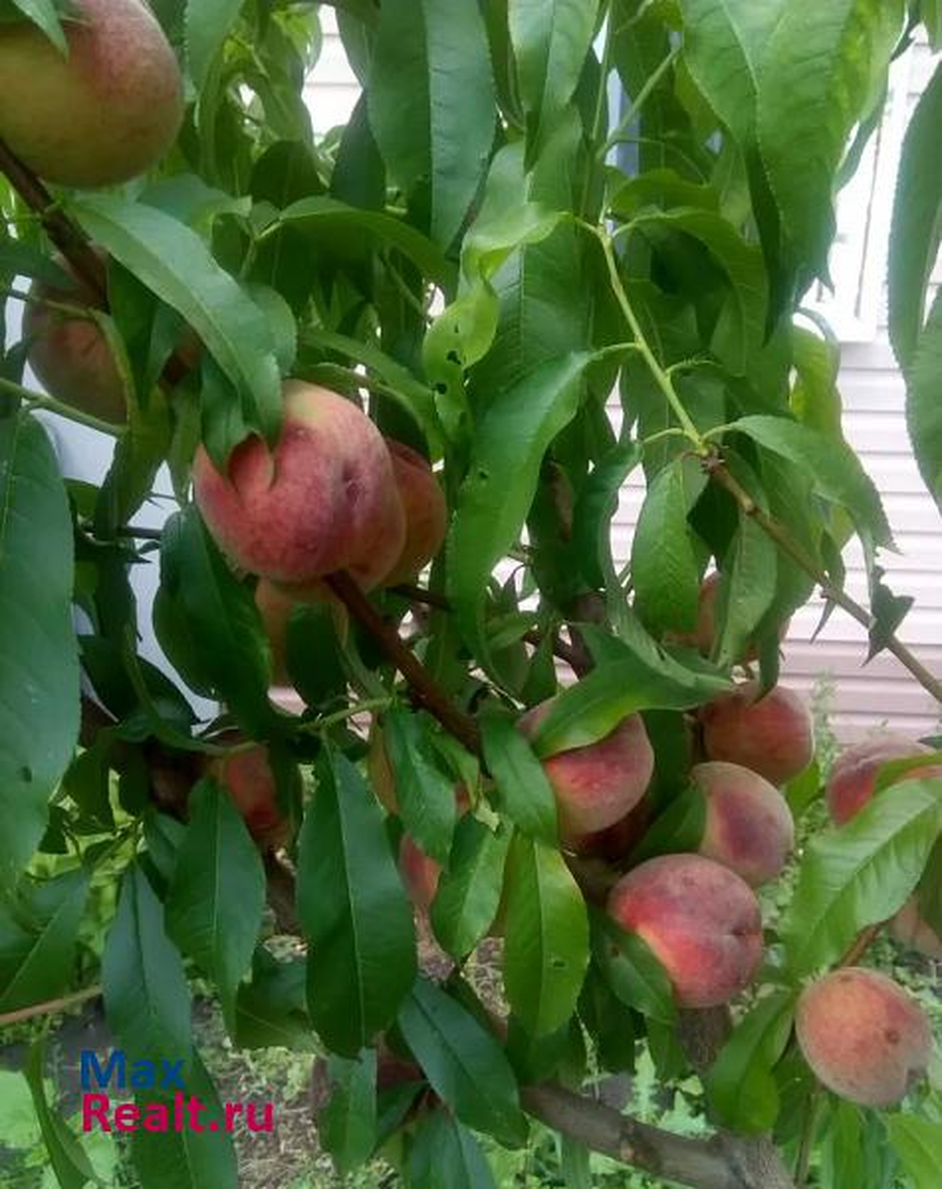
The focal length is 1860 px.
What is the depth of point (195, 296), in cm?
59.0
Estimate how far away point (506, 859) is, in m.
0.729
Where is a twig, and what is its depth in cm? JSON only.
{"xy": [526, 637], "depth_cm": 84.2}
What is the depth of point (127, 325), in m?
0.613
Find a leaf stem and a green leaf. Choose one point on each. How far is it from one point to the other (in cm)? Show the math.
Leaf stem: pixel (643, 341), depth ~ 66.2 cm
Green leaf: pixel (504, 482), depth ~ 63.1 cm
Gap in the image plane ~ 7.2 cm
Depth gap = 66.2 - 63.1 = 3.1 cm
Straight-line distance = sqrt(gap in the image plane**2 + depth gap**2) = sqrt(7.2**2 + 3.1**2) = 7.8 cm
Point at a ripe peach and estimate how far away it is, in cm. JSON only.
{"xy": [306, 496], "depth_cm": 62.2}
